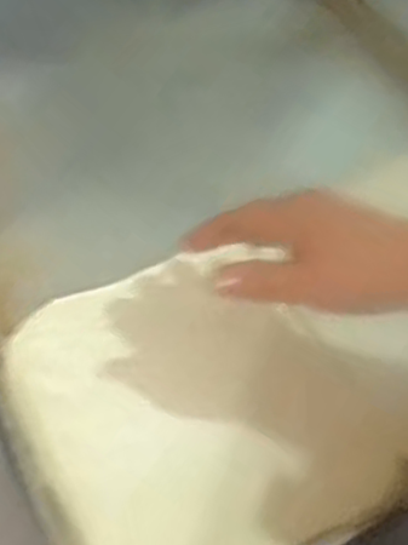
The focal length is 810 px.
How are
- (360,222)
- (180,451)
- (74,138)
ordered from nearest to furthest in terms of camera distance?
(360,222), (180,451), (74,138)

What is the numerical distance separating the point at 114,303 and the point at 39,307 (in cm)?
4.9

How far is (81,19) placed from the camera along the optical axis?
67.7 centimetres

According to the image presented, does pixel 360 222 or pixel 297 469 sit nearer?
pixel 360 222

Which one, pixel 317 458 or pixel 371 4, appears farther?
pixel 371 4

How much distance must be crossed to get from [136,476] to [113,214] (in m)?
0.20

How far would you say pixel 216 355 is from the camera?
53.2 centimetres

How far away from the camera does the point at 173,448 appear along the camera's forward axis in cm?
50.4

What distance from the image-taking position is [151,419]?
20.05 inches

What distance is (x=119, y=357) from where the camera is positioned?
1.724 ft

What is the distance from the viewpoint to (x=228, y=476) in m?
0.50

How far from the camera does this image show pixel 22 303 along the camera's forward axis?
54.4 centimetres

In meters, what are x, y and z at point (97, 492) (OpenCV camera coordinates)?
(-0.062, 0.125, 0.487)

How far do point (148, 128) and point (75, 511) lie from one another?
305 mm

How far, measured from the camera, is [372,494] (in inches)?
19.71

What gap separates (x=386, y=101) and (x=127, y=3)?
0.24m

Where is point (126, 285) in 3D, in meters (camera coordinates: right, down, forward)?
(-0.052, 0.008, 0.552)

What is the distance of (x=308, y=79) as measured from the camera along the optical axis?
65.0 centimetres

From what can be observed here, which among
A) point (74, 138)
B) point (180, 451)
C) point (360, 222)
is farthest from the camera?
point (74, 138)

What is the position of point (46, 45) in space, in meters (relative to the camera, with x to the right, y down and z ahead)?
(-0.134, -0.192, 0.667)

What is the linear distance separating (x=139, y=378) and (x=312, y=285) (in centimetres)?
13.7

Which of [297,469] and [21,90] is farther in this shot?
[21,90]

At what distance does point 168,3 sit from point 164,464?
0.40 metres
